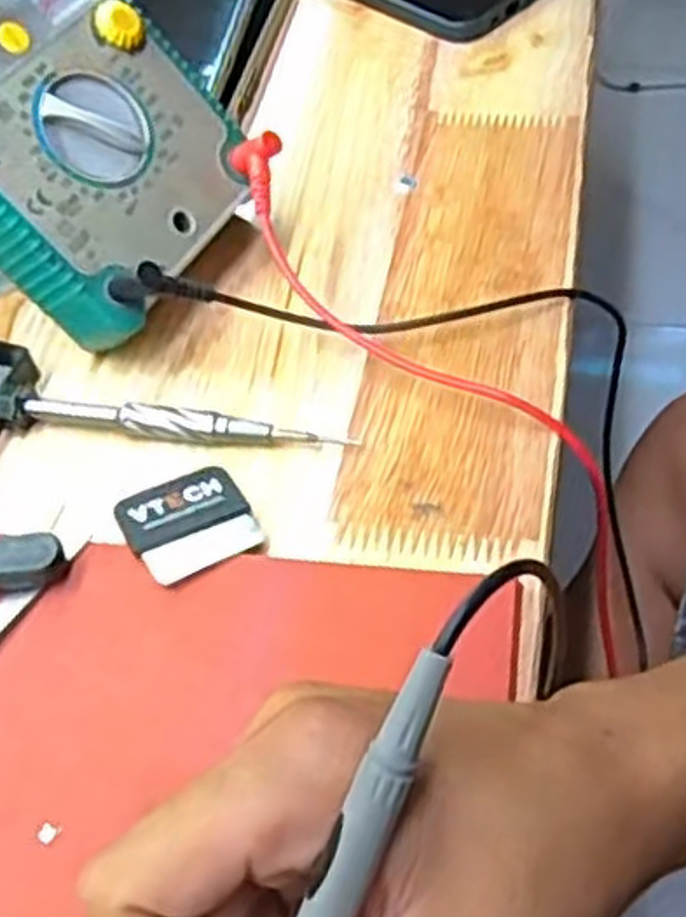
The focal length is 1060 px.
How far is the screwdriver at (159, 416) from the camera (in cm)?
37.0
